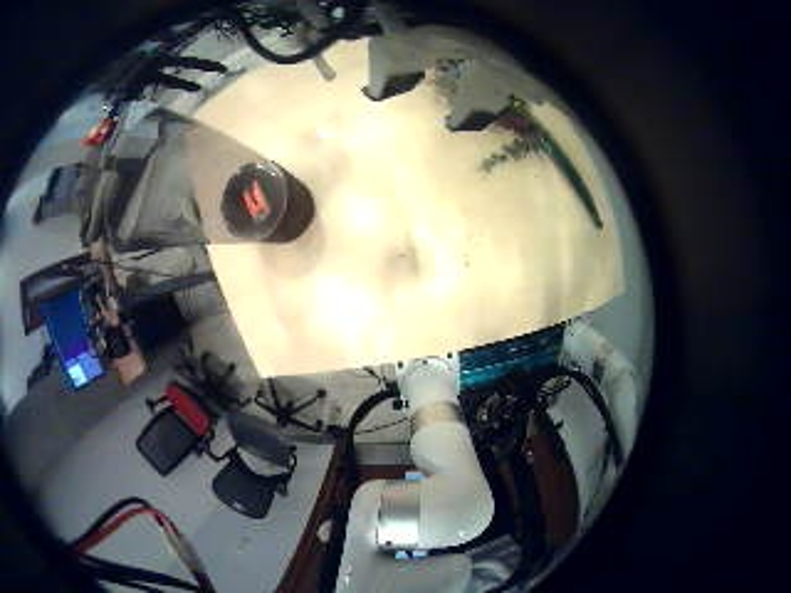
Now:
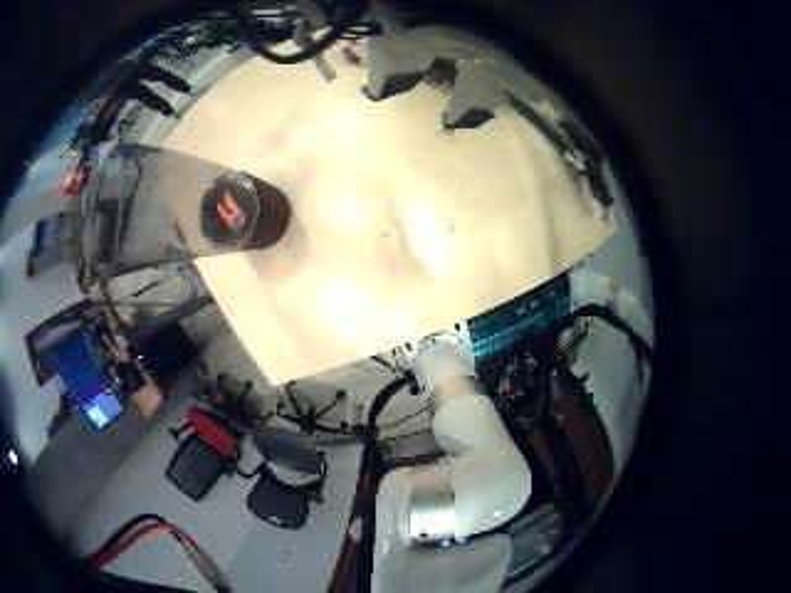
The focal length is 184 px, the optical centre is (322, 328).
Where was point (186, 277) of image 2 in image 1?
[190, 252]
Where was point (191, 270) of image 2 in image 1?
[195, 243]
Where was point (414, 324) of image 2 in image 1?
[411, 346]
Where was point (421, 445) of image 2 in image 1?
[391, 456]
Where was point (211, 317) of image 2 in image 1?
[207, 295]
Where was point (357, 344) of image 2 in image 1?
[352, 354]
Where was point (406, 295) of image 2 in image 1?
[409, 317]
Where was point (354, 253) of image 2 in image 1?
[368, 267]
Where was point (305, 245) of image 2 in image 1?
[321, 248]
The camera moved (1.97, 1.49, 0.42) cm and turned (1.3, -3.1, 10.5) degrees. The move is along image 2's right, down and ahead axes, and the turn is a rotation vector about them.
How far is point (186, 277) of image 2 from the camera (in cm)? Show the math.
Same point in image 1: (190, 252)
Lens distortion: too large to triangulate
Depth by eye: about 144.3 cm
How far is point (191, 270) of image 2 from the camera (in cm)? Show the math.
Same point in image 1: (195, 243)
Lens distortion: too large to triangulate
Depth by eye: about 140.7 cm
